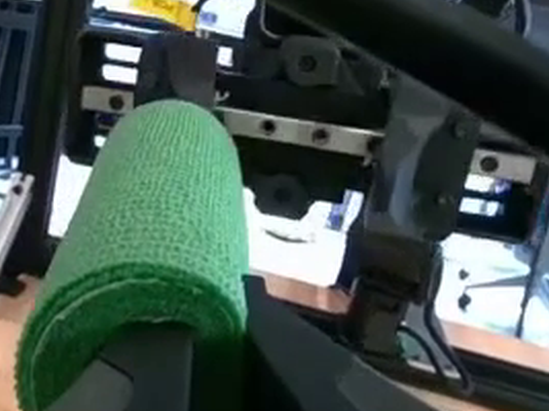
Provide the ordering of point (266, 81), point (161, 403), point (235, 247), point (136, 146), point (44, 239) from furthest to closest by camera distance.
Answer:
point (44, 239)
point (266, 81)
point (136, 146)
point (235, 247)
point (161, 403)

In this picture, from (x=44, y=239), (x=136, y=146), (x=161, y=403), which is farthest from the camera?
(x=44, y=239)

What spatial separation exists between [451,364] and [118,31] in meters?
0.519

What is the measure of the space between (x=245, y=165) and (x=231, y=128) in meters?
0.020

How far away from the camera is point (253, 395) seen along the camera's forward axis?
3.19 inches

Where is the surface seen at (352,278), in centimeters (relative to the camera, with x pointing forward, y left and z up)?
(69.1, -7.4, -7.2)

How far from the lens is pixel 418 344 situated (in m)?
0.682

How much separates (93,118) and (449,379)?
1.632ft

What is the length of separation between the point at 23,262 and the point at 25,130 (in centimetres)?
13.5

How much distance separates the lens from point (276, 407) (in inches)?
2.85

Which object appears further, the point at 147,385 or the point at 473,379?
the point at 473,379

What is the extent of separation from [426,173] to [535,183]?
0.048 metres

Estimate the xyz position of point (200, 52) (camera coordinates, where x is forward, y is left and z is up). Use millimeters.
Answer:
(247, 28, 57)

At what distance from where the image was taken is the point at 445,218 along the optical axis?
260mm

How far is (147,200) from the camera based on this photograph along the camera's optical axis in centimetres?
10.0

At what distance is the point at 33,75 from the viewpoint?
0.614 meters

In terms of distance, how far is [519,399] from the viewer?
676 mm

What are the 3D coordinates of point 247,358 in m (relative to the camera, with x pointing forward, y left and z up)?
(0.084, 0.004, -0.019)

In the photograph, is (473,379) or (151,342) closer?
(151,342)

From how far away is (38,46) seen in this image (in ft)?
1.986

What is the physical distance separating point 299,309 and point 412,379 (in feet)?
0.422

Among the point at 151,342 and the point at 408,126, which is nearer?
the point at 151,342

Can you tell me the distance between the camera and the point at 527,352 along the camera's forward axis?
31.21 inches
